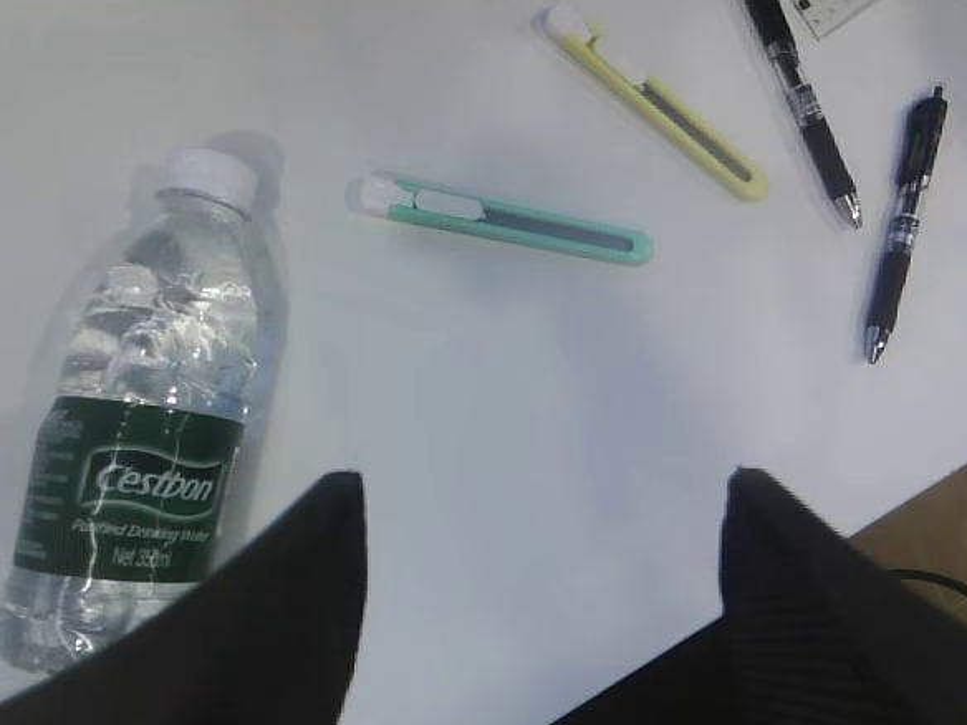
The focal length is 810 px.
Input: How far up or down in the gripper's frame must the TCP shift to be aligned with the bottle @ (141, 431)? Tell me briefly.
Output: Shift 55 millimeters down.
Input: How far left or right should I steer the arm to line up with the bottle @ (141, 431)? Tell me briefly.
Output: Looks like 126 millimeters left.
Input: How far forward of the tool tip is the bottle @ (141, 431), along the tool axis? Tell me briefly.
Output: Approximately 127 millimeters.
